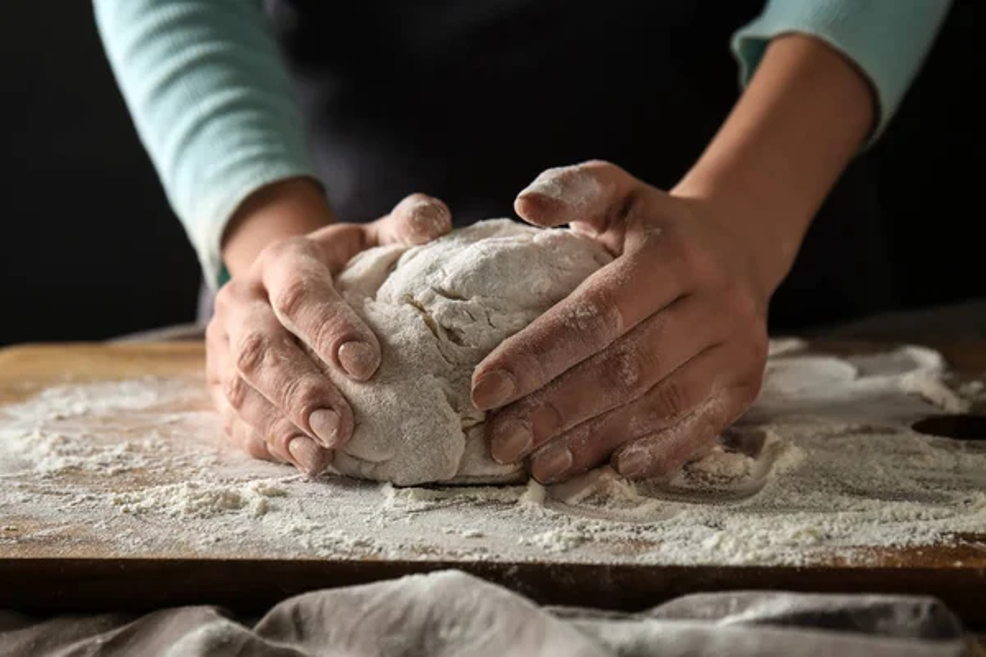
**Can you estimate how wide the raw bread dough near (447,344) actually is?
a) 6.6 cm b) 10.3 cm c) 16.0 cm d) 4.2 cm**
c

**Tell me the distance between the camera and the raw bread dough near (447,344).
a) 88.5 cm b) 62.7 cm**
a

